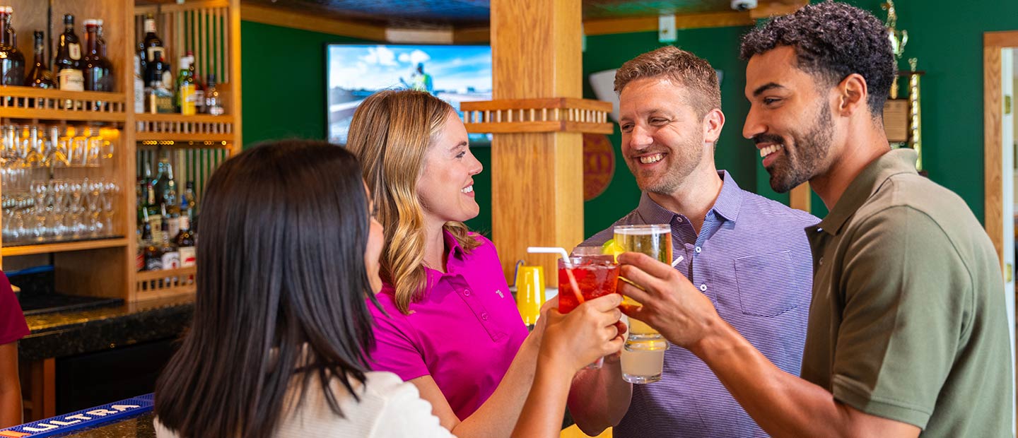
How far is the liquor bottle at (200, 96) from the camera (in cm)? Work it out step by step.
Opposite edges: (198, 76), (199, 113)
Physical size ≈ 18.0 cm
Apparent size = √((199 - 198)² + (113 - 76)²) = 37 px
Focal length ≈ 920 px
Distance = focal length · physical size / apparent size = 920 · 18.0 / 37 = 447.6 cm
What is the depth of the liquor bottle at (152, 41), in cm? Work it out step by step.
Opposite edges: (149, 14), (159, 60)
Physical size ≈ 22.0 cm
Apparent size = √((159 - 149)² + (60 - 14)²) = 47 px
Distance = focal length · physical size / apparent size = 920 · 22.0 / 47 = 430.6 cm
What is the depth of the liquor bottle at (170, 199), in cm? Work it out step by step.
Opposite edges: (165, 160), (173, 238)
Physical size ≈ 38.1 cm
Apparent size = √((173 - 165)² + (238 - 160)²) = 78 px
Distance = focal length · physical size / apparent size = 920 · 38.1 / 78 = 449.4 cm
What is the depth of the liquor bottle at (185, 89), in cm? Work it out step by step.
Opposite edges: (185, 55), (188, 115)
Physical size ≈ 28.2 cm
Apparent size = √((188 - 185)² + (115 - 55)²) = 60 px
Distance = focal length · physical size / apparent size = 920 · 28.2 / 60 = 432.4 cm
